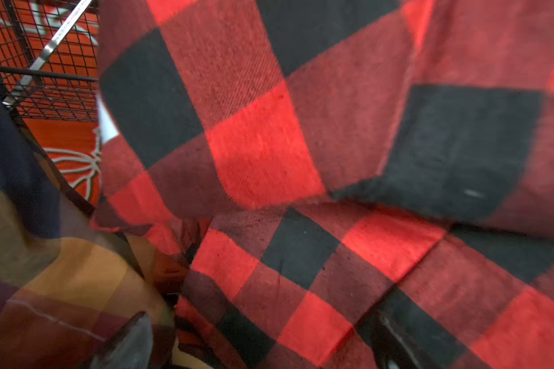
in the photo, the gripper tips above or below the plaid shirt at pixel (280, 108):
below
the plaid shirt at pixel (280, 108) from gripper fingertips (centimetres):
8
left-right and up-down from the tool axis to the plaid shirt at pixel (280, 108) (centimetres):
right: 1 / up: 8
